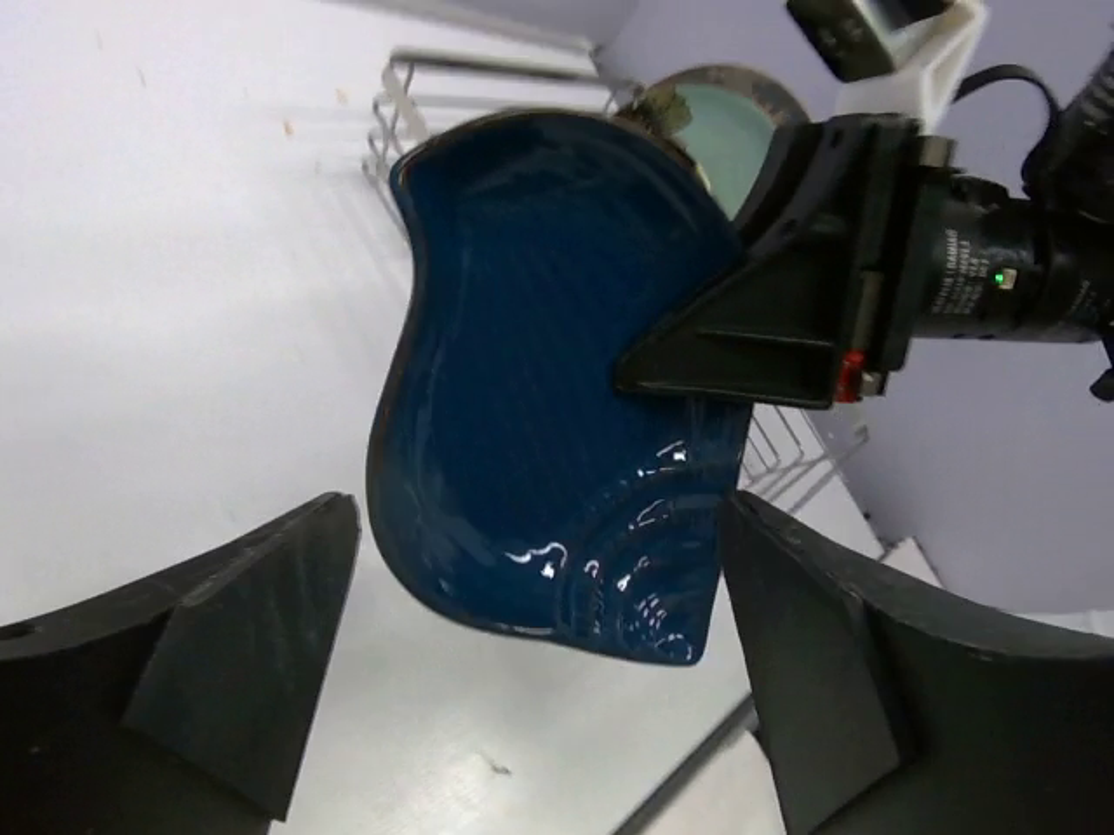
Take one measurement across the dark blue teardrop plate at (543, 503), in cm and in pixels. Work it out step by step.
Real size ≈ 16.9 cm
Edge pixels: (541, 639), (586, 116)
Size in pixels = √((586 - 541)² + (639 - 116)²) = 525 px
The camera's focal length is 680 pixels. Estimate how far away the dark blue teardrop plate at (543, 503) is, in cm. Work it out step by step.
Distance from the camera = focal length × real size / size in pixels = 680 × 16.9 / 525 = 21.9 cm
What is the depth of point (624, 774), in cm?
43.5
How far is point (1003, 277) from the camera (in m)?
0.249
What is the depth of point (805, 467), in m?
0.727
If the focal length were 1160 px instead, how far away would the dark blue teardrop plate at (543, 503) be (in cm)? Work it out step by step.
Distance from the camera = focal length × real size / size in pixels = 1160 × 16.9 / 525 = 37.3 cm
